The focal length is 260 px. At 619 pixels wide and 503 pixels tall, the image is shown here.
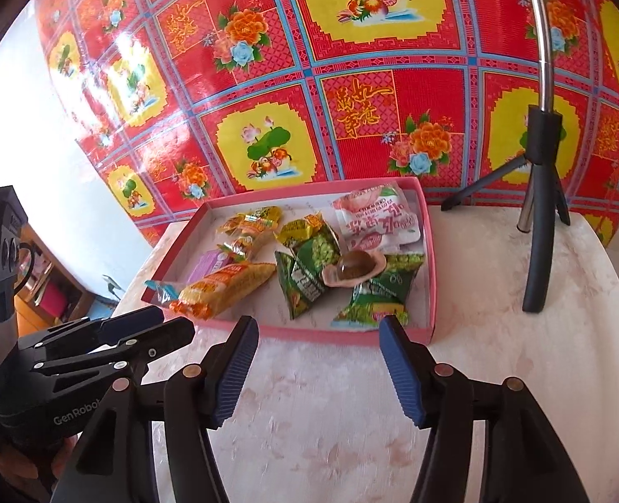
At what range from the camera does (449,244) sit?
0.215 meters

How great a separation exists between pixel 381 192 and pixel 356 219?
4.2 cm

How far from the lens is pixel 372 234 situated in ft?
0.716

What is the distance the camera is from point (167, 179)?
0.334 meters

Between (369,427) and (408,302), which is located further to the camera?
(408,302)

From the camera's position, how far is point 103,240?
57.7 cm

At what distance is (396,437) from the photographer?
12.3cm

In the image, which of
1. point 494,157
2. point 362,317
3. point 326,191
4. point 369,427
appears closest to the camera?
point 369,427

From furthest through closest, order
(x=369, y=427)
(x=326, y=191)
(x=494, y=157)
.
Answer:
(x=326, y=191)
(x=494, y=157)
(x=369, y=427)

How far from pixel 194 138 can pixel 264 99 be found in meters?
0.110

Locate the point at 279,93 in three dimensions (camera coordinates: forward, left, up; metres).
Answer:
(0.214, 0.031, 0.153)

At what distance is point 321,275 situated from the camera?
0.641 ft

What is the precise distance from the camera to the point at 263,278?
0.762ft

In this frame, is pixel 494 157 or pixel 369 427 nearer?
pixel 369 427

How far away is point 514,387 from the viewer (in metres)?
0.054

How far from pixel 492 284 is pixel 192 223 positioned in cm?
34.5

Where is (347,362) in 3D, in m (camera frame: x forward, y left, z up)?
(0.170, -0.026, -0.080)

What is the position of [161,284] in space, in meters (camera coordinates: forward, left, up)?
(0.218, 0.144, -0.032)

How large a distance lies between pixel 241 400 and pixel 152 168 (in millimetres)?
340

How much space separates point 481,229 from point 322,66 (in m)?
0.218

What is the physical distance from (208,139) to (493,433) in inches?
13.42

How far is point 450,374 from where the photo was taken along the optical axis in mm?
67

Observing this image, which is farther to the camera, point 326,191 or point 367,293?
point 326,191
